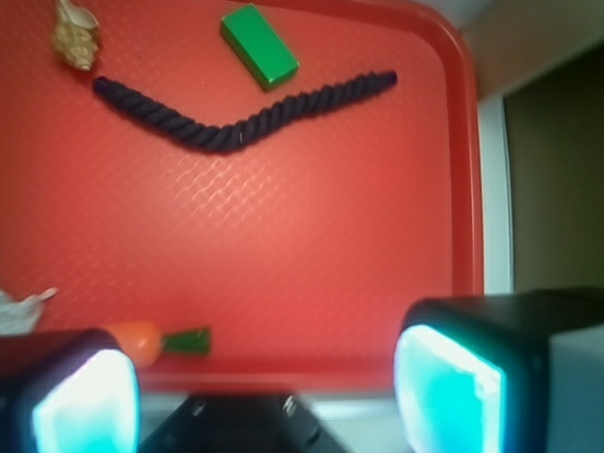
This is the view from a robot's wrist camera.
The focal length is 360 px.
Question: The green block near (246, 30): how long, in cm?
Answer: 6.2

Question: For a 2cm opening, is the green block near (246, 30) narrow enough? True or false?
Answer: false

Question: What is the true 3D distance from the tan seashell near (75, 35) to the red tray near (299, 242), in cm?
Answer: 20.0

Question: Of the tan seashell and the green block near (246, 30), which one is farther from the camera?
Answer: green block

